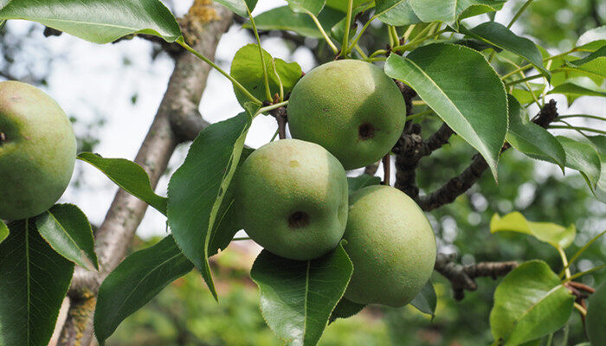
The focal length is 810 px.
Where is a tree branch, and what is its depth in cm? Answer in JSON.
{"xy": [477, 169], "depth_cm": 52.6}
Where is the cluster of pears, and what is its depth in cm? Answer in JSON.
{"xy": [319, 188], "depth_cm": 37.8}
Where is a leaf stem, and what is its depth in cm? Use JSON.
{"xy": [261, 56], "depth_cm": 43.8}
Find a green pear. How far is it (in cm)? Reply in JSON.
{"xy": [293, 199], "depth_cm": 37.5}
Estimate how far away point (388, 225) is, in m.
0.397
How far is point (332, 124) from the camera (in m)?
0.401
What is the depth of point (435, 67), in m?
0.413
